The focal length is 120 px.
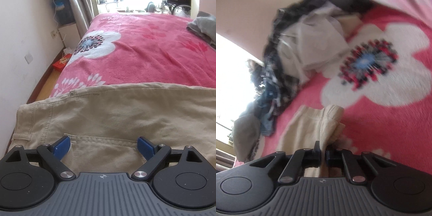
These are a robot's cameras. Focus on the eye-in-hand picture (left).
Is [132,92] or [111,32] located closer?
[132,92]

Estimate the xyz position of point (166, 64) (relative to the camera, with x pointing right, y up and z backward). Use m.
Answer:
(0.139, 0.103, -0.254)

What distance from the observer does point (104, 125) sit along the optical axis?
0.16 metres

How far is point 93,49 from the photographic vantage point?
1.138 feet

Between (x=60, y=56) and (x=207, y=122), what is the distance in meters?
1.54

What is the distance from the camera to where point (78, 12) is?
1.08m

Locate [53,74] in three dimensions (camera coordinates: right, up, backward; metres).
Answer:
(-0.566, 0.348, -1.168)

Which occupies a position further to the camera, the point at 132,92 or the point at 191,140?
the point at 132,92

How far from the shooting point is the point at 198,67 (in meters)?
0.24

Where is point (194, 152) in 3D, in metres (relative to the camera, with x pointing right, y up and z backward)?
(0.067, -0.034, -0.074)

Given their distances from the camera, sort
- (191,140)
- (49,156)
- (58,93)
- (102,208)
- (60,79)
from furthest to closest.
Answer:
(60,79), (58,93), (191,140), (49,156), (102,208)

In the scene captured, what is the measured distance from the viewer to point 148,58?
274mm

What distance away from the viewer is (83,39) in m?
0.43

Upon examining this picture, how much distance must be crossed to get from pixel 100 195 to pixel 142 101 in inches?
5.54

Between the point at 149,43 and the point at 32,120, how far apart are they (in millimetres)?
359

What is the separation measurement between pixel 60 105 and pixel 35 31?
1.18 metres

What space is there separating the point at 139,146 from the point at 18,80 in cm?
103.7

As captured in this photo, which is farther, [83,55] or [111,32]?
[111,32]

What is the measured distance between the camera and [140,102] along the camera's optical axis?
0.17 meters

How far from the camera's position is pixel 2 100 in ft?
2.12

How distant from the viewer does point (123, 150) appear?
141mm

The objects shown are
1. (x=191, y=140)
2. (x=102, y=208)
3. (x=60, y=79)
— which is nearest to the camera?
(x=102, y=208)
